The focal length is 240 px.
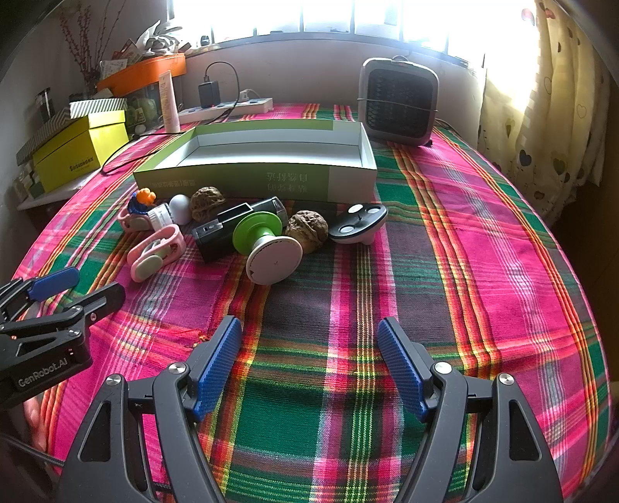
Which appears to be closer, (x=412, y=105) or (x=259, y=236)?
(x=259, y=236)

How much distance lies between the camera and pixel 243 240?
140mm

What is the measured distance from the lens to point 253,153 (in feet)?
0.902

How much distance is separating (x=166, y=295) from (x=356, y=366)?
12.4 centimetres

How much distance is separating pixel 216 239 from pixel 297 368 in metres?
0.094

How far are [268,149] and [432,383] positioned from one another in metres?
0.298

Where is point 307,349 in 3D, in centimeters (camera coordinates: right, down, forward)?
(0.0, 4.6, 11.6)

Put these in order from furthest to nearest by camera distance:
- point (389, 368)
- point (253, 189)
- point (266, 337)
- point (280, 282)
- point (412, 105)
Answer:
point (412, 105) > point (253, 189) > point (280, 282) > point (266, 337) > point (389, 368)

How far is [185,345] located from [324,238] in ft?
0.357

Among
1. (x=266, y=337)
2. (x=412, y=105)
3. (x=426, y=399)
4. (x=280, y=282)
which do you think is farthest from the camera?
(x=412, y=105)

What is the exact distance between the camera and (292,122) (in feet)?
0.913

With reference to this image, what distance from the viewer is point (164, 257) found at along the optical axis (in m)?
0.148

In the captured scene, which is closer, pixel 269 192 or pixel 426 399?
pixel 426 399

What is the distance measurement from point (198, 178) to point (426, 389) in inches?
8.77

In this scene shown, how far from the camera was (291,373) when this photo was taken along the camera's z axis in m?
0.107

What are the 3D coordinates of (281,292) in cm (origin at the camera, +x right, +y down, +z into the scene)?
(-1.5, 1.9, 13.9)

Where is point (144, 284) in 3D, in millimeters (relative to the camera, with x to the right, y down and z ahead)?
(-117, 18, 142)

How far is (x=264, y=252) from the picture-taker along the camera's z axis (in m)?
0.123

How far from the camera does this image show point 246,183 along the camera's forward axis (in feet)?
0.638

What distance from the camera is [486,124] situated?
1.565ft

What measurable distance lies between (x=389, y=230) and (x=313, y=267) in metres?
0.071

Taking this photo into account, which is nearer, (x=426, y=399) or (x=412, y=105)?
(x=426, y=399)

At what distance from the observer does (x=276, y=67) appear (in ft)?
1.671
